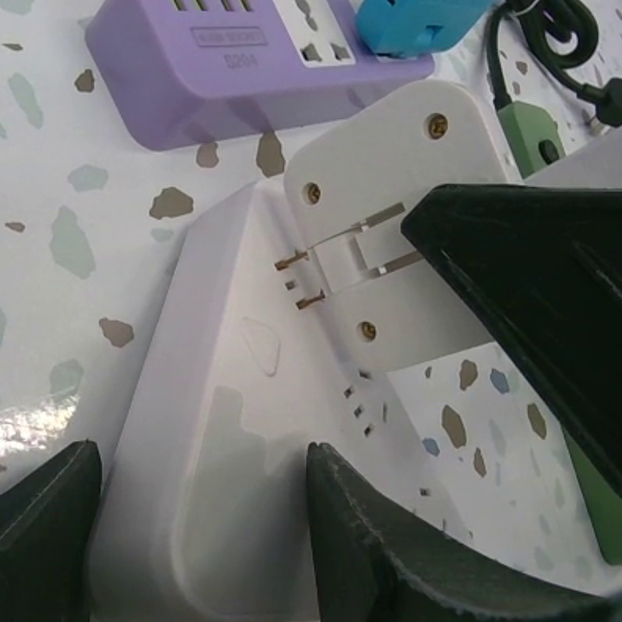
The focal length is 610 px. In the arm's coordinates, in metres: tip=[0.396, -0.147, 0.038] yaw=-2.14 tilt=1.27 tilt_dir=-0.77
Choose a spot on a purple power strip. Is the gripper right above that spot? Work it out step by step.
Purple power strip: pixel (195, 51)
Where the gripper would land: (200, 454)
Error right in the image ≈ -0.006 m
Error up in the image ≈ 0.123 m
Image right, in the arm's axes = (cos(yaw), sin(yaw)) = (cos(-2.14), sin(-2.14)) = (-0.539, -0.842)
Image up, in the arm's axes = (-sin(yaw), cos(yaw)) = (0.842, -0.539)
Move = error right · image right + error up · image up = -0.006 · (-0.539, -0.842) + 0.123 · (0.842, -0.539) = (0.107, -0.061) m
Goal = tip + move = (0.396, -0.147) + (0.107, -0.061) = (0.503, -0.208) m
Distance to move = √(0.107² + (-0.061)²) = 0.123 m
Lined up (within 0.02 m)? 0.123 ≥ 0.02, so no
